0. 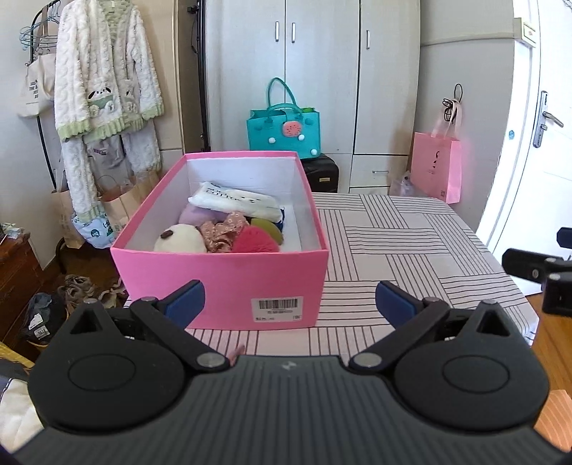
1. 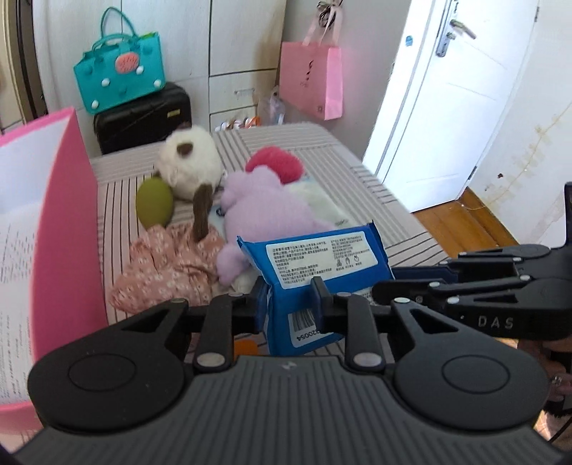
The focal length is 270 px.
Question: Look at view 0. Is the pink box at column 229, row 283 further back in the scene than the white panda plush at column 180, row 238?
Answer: no

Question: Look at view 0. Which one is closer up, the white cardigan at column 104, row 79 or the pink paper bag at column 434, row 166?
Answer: The white cardigan sits closer.

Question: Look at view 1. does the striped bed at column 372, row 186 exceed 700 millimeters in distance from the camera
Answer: no

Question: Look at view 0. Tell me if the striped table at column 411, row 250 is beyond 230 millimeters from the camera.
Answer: yes

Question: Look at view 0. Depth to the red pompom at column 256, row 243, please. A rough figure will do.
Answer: Close to 329 millimeters.

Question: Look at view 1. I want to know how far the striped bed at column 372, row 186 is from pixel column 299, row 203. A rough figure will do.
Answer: Estimated: 156 millimeters.

